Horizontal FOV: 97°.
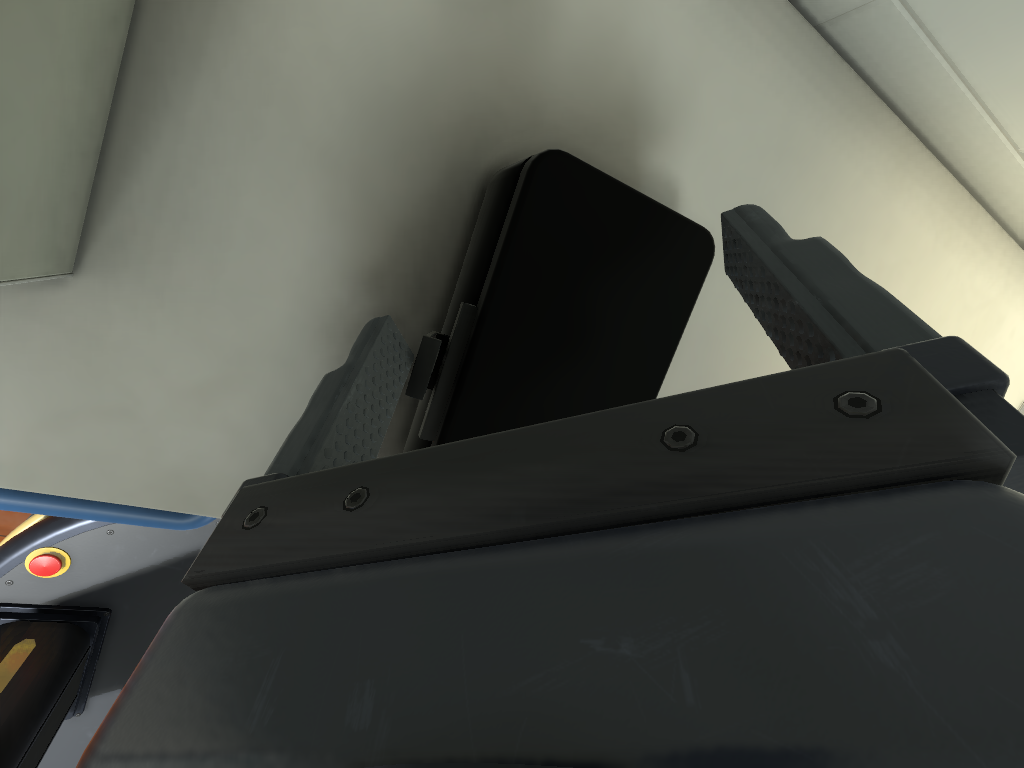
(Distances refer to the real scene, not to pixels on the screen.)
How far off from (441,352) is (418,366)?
23 millimetres

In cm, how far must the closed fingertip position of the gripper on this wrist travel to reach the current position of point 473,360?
3.8

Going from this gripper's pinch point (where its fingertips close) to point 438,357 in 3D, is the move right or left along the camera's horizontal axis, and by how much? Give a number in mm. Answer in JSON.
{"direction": "left", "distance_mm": 43}

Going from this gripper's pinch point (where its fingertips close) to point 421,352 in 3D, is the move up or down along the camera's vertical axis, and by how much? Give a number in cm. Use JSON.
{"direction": "down", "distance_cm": 1.9}

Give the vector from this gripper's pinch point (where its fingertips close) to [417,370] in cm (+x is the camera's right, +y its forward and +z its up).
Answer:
(-4.7, 1.7, -2.5)

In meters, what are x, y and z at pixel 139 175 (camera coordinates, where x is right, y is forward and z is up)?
(-0.133, 0.162, 0.075)

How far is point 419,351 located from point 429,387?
0.092 feet

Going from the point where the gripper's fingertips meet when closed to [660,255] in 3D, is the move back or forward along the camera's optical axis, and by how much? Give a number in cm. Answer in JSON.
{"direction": "forward", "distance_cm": 3.3}

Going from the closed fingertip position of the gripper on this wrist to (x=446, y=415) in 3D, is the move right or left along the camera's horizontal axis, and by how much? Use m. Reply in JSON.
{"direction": "left", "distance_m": 0.037}

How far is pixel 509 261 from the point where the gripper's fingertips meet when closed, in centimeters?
2.2

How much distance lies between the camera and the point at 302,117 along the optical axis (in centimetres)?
17.4

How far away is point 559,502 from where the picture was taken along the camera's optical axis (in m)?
0.06

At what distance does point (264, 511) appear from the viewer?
0.258 ft

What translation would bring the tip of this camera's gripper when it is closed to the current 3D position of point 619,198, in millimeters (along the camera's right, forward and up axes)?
(29, 20, 40)

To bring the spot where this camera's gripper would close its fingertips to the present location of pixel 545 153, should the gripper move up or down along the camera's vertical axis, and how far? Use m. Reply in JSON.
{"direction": "up", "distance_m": 0.050}

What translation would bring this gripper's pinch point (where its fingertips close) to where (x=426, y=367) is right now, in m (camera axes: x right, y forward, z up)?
(-0.044, 0.017, -0.024)

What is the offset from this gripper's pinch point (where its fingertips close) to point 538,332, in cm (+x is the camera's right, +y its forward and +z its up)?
(-0.2, 2.4, -1.0)

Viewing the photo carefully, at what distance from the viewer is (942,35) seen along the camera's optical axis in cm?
22.2

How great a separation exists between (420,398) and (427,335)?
0.02m

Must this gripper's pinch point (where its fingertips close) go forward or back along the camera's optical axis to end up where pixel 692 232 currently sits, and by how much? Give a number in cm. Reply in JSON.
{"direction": "forward", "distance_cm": 3.6}
